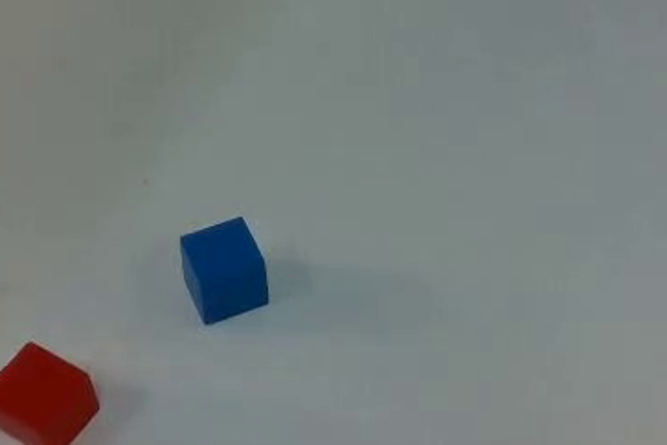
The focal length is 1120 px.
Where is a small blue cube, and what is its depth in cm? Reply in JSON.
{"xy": [225, 271], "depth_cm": 45.5}
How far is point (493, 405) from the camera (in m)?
0.444
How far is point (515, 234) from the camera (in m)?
0.500
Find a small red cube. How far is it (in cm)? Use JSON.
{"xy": [41, 401], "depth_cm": 42.1}
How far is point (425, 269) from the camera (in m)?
0.489
